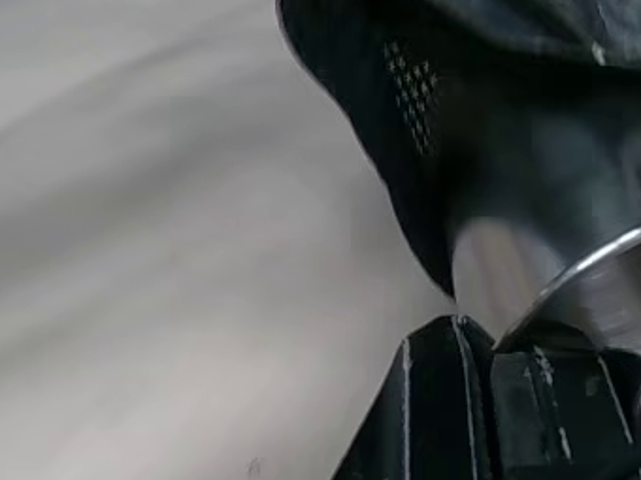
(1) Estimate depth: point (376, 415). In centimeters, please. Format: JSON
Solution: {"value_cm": 6.9}
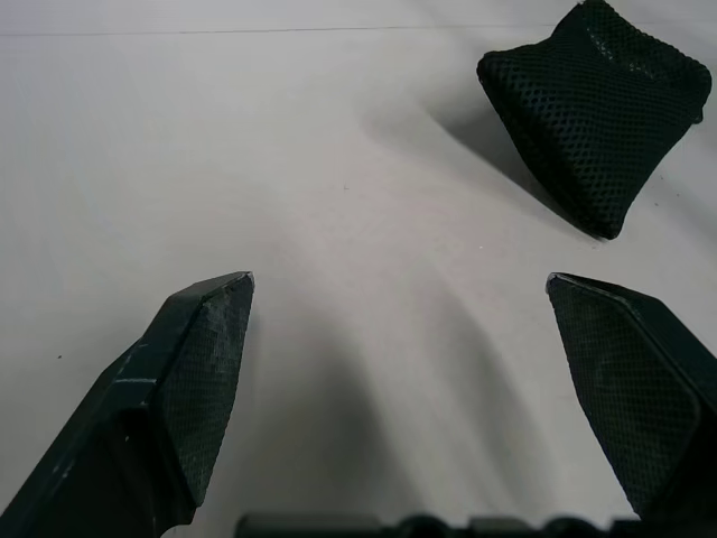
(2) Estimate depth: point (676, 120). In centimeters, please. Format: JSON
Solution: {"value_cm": 19.4}
